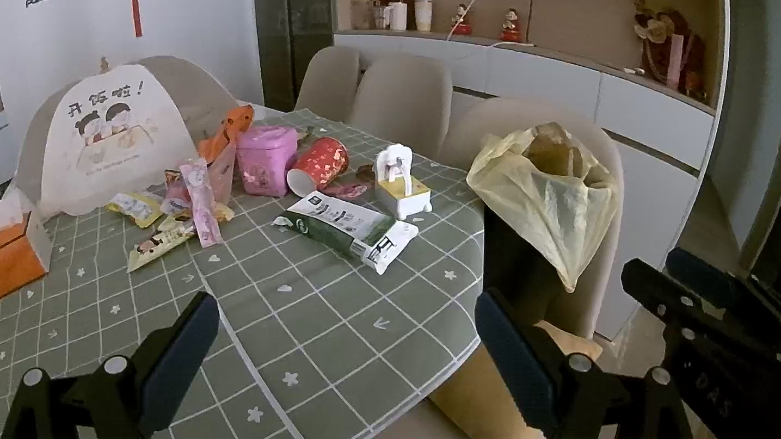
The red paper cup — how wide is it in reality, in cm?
5.8 cm.
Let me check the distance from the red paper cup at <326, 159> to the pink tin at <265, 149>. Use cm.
8.9 cm.
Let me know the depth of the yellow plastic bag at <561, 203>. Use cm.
38.3 cm.
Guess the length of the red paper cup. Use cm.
10.2 cm.
